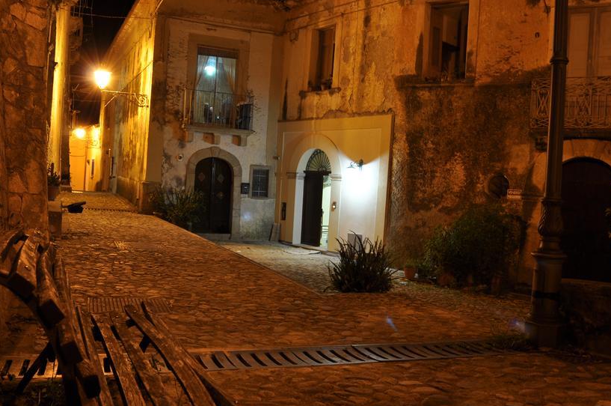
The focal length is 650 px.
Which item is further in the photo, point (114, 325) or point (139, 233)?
point (139, 233)

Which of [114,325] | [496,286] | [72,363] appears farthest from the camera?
[496,286]

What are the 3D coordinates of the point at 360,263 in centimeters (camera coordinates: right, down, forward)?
(86, 94, 1023)

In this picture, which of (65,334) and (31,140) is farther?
(31,140)

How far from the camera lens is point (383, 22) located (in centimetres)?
1622

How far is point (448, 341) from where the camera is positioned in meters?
7.13

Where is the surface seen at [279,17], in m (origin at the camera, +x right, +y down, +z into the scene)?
(-0.83, -5.85, 20.47)

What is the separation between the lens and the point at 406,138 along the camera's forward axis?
15392 mm

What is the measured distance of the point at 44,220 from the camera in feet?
21.3

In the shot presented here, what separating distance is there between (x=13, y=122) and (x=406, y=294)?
6.81m

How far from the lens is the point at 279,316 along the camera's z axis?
769 centimetres

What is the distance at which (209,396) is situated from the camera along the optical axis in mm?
2954

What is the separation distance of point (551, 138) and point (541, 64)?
7.25m

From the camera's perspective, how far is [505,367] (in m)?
6.12

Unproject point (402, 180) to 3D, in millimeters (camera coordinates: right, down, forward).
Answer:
(2303, -542, 15435)

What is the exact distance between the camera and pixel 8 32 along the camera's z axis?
6013mm

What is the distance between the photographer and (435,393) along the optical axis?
16.9 feet

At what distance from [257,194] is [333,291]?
1075cm

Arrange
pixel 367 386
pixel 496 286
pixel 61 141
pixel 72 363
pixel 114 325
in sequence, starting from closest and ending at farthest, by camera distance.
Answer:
pixel 72 363
pixel 114 325
pixel 367 386
pixel 496 286
pixel 61 141

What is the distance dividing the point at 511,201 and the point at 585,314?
23.0ft

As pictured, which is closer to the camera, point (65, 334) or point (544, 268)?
point (65, 334)

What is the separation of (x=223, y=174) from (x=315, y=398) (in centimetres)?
1627

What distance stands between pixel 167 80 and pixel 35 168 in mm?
13658
